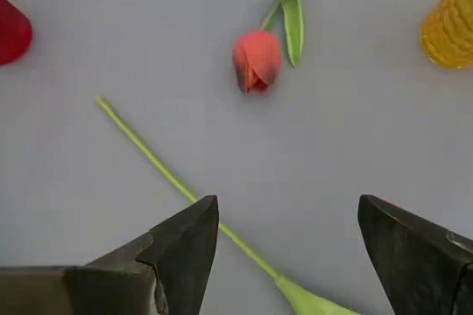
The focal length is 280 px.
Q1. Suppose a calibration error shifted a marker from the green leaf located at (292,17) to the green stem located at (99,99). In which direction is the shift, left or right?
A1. left

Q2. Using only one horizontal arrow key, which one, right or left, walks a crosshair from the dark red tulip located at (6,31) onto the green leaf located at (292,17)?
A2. right

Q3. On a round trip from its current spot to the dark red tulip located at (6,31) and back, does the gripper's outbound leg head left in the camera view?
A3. yes

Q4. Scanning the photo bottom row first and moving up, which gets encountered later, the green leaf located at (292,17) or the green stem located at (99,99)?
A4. the green leaf

